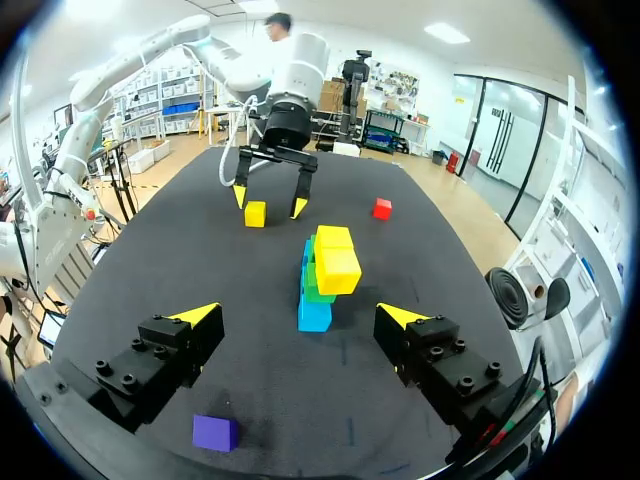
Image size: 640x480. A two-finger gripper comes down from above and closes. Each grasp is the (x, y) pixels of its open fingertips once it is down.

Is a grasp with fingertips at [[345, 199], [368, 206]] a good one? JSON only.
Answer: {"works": false, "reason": "misses"}

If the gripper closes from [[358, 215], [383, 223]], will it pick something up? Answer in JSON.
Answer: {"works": false, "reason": "misses"}

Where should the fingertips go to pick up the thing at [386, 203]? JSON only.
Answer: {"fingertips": [[367, 209], [393, 215]]}

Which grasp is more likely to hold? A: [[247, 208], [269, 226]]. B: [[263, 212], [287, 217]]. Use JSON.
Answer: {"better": "A", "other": "finger_hits_object"}

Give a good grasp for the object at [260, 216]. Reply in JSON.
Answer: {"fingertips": [[241, 216], [271, 218]]}

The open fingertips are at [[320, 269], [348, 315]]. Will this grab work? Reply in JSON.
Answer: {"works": false, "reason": "finger_hits_object"}

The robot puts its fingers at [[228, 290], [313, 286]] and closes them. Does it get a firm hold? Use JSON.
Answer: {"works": false, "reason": "finger_hits_object"}

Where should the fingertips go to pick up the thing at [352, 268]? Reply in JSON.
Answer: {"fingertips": [[294, 258], [357, 254]]}

